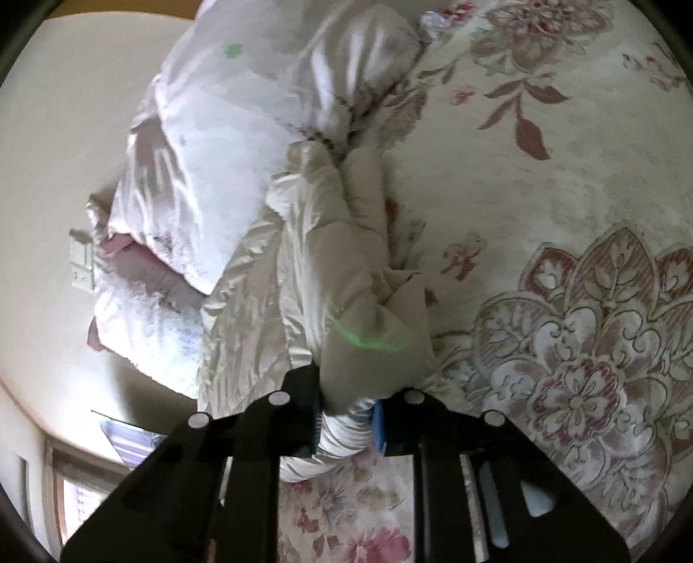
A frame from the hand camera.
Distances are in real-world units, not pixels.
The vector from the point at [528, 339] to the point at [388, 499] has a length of 11.6 centimetres.
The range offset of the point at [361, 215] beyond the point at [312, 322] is 4.8 centimetres.
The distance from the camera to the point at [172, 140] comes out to 26.5 centimetres.
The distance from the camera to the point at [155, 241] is 35.3 centimetres.
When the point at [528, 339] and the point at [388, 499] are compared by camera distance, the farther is the point at [388, 499].
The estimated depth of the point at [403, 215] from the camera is 18.3 centimetres.
